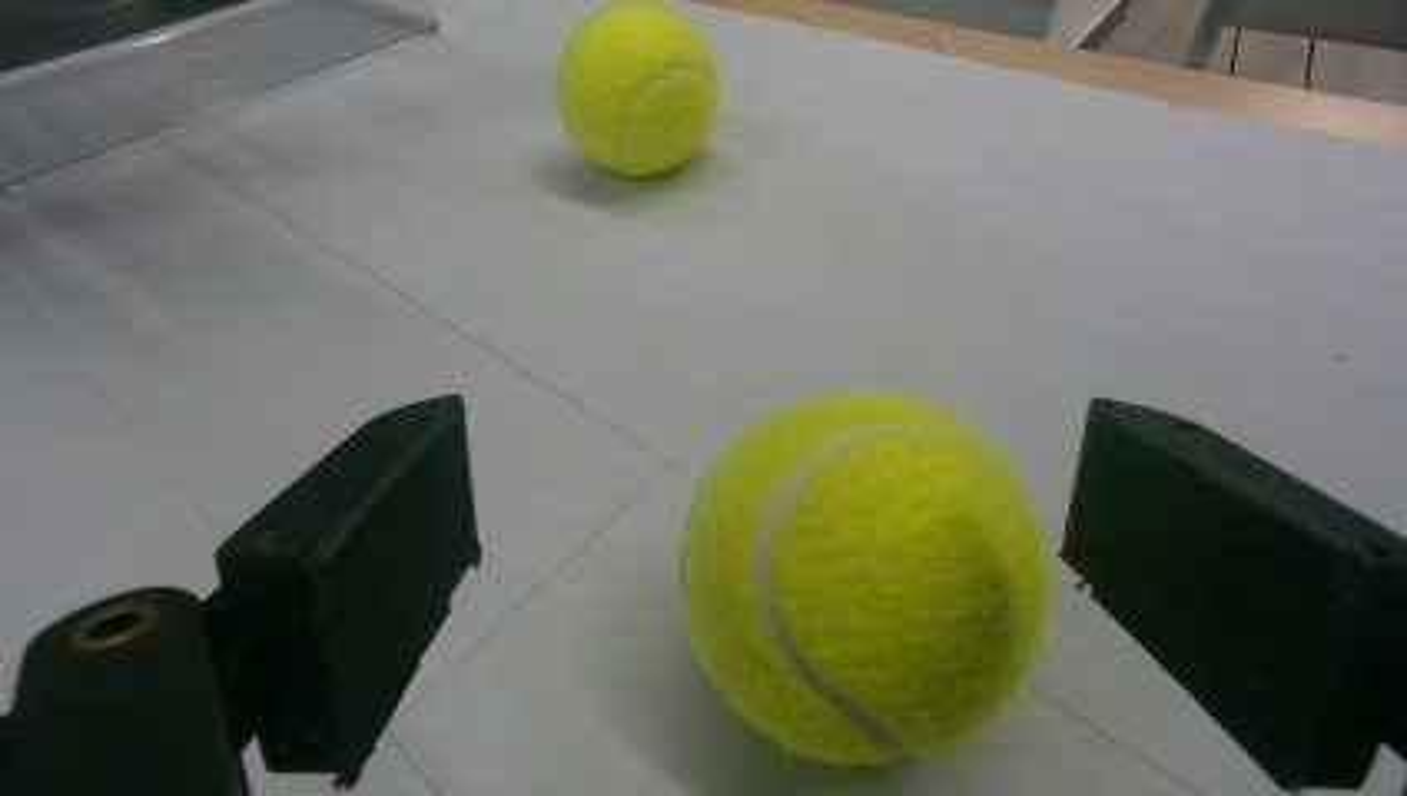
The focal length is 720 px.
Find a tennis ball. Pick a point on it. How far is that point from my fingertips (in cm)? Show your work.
Where the fingertips would meet: at (759, 439), depth ~ 11.2 cm
Tennis ball: at (867, 565), depth ~ 10.8 cm
Ahead = object depth - fingertip depth = 10.8 - 11.2 = -0.4 cm
Right of the fingertips ~ 1.6 cm
Down from the fingertips ~ 1.9 cm
Straight-line distance = sqrt(ahead**2 + right**2 + down**2) = sqrt((-0.4)**2 + 1.6**2 + 1.9**2) = 2.5 cm
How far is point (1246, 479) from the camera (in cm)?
7.4
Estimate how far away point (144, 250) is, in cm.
29.6
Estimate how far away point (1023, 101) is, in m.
0.34
